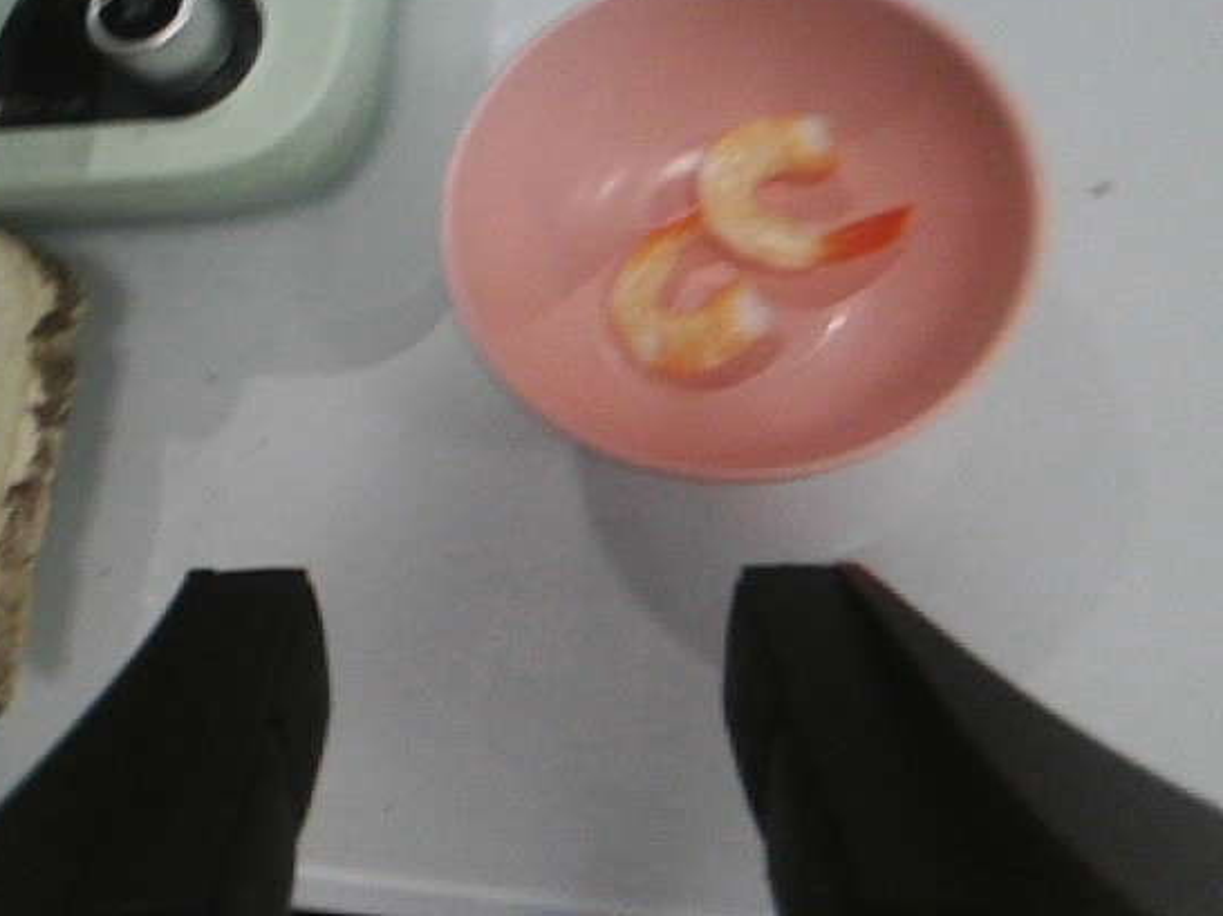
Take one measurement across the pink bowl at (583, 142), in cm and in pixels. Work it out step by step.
Real span: about 13.3 cm
Opposite edges: (444, 222), (1040, 222)
Span in pixels = 1040 - 444 = 596 px
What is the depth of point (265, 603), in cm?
10.4
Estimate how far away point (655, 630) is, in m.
0.280
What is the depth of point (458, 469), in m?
0.309
